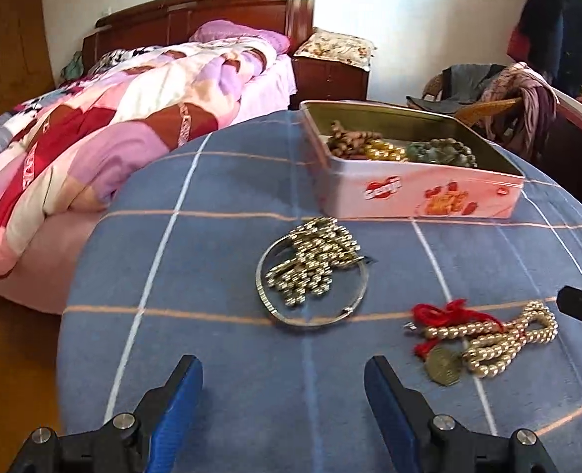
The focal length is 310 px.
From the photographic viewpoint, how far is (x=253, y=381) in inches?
4.90

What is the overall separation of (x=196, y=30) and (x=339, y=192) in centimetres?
239.1

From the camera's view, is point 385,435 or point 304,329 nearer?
point 385,435

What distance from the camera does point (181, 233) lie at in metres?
0.197

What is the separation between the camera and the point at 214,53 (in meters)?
0.961

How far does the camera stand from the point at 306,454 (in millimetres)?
98

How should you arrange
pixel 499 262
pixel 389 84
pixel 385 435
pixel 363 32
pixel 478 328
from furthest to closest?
pixel 389 84, pixel 363 32, pixel 499 262, pixel 478 328, pixel 385 435

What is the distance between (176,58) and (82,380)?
1618 mm

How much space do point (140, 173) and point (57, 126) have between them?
2.003ft

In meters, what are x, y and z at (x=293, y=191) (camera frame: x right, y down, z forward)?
(0.002, -0.037, 0.248)

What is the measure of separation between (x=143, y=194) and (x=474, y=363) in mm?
259

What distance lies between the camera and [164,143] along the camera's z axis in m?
0.527

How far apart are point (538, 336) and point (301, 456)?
161 millimetres

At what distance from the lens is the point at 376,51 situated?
6.622 ft

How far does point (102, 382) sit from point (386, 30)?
258.4 cm

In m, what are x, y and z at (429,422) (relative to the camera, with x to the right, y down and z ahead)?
(0.039, 0.050, 0.066)

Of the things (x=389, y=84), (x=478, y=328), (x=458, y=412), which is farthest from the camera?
(x=389, y=84)

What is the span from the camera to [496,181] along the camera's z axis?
8.45 inches

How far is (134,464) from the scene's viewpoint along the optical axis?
5.2 cm

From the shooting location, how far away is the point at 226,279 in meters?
0.171

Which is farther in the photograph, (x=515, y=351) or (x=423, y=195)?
(x=423, y=195)

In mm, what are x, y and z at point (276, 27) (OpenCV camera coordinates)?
(-88, -1508, 1801)

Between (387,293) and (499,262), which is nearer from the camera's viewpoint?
(387,293)
